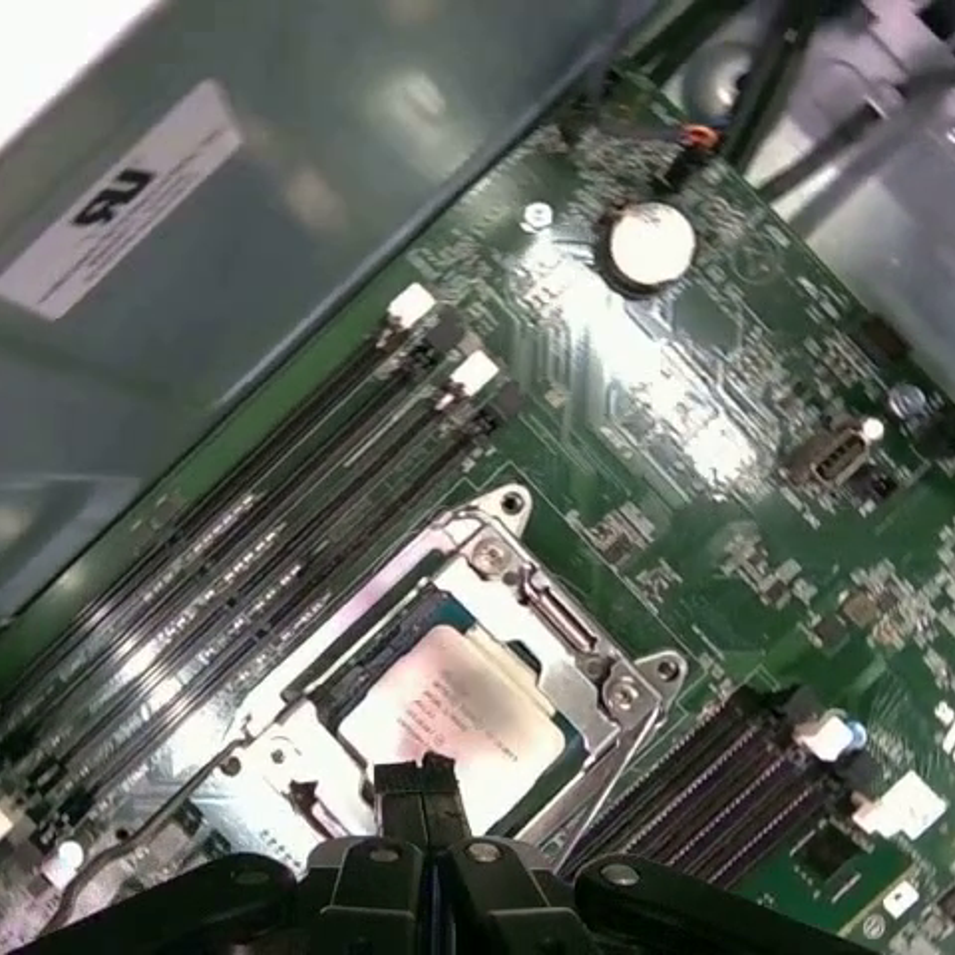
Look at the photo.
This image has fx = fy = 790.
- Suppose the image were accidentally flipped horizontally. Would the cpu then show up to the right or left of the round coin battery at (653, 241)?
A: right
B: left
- A
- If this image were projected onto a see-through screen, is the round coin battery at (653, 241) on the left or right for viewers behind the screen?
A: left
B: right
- A
